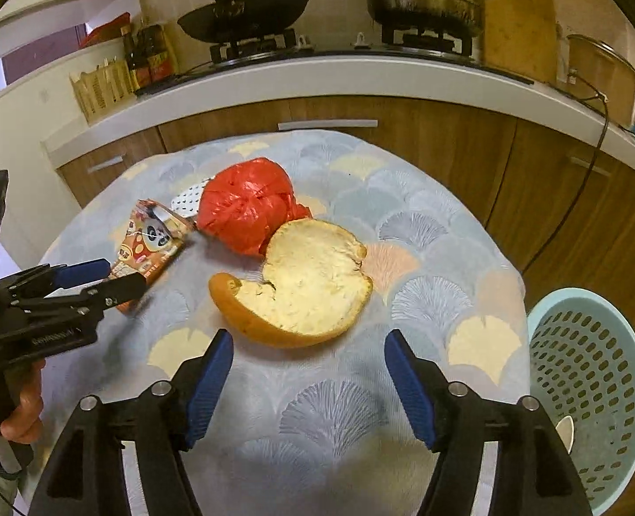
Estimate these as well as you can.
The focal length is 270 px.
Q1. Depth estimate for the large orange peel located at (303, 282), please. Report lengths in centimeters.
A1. Approx. 17.3 centimeters.

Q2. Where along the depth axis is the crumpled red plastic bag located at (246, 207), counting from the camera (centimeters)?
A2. Approx. 17.5 centimeters.

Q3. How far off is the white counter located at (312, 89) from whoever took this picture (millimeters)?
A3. Approx. 315 millimeters.

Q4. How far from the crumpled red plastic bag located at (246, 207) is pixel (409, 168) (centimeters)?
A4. Approx. 18.0 centimeters.

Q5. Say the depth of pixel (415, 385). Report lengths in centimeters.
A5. Approx. 7.9 centimeters.

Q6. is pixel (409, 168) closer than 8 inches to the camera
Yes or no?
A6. No.

